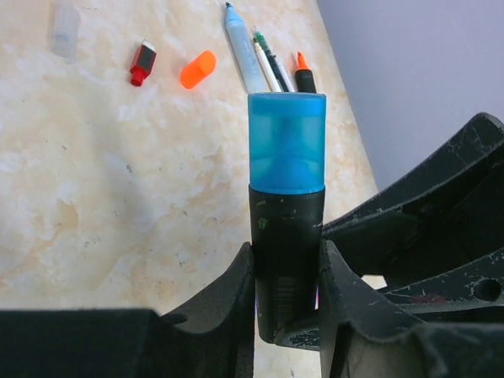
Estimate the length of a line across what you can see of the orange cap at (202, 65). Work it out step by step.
True size ≈ 3.9 cm
Edge pixels: (181, 83), (214, 56)
Size in the image = √((214 − 181)² + (83 − 56)²) = 43 px
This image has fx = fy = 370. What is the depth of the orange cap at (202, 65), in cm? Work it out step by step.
Distance = focal length × true size / size in the image = 370 × 3.9 / 43 = 33.6 cm
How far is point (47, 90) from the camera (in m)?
0.24
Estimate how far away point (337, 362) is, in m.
0.08
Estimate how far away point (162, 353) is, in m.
0.04
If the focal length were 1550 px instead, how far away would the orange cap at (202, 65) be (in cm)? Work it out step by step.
Distance = focal length × true size / size in the image = 1550 × 3.9 / 43 = 140.6 cm
